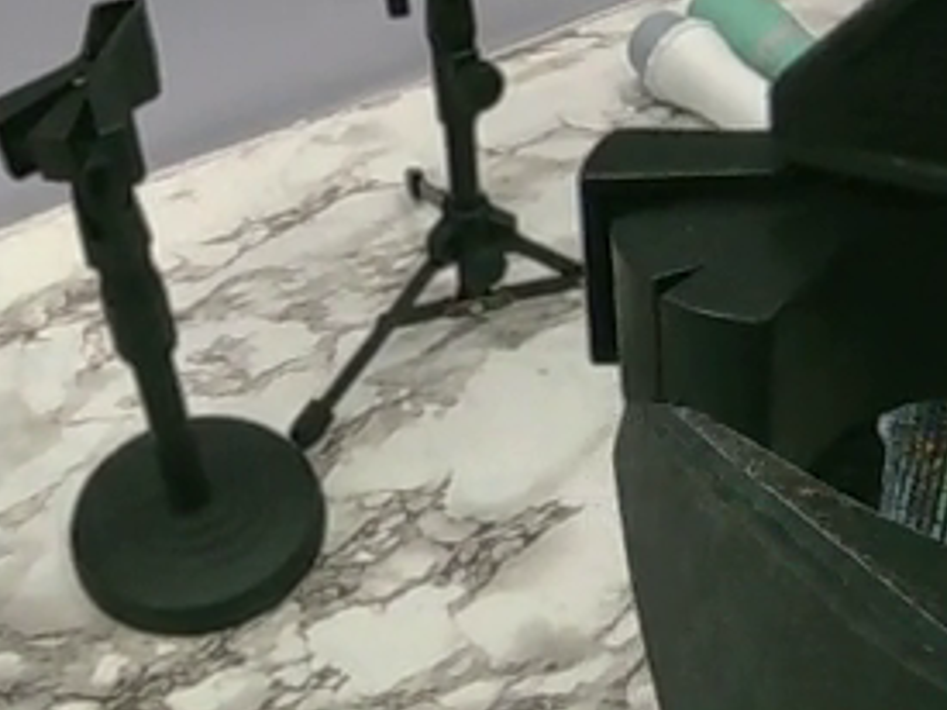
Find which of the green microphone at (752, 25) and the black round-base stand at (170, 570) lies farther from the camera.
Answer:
The green microphone.
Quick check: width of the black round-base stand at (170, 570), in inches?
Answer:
4.2 in wide.
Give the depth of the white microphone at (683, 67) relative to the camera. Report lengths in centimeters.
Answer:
That's 74.1 cm.
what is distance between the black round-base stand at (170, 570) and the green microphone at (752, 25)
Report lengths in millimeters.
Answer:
roughly 450 mm
